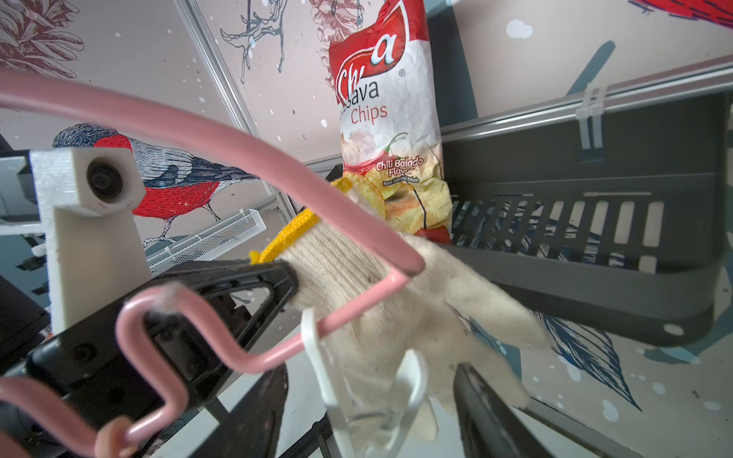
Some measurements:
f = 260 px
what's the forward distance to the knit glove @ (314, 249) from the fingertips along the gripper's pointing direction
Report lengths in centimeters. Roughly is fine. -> 5 centimeters
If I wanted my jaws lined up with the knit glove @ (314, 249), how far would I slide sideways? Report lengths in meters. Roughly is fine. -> 0.03 meters to the left
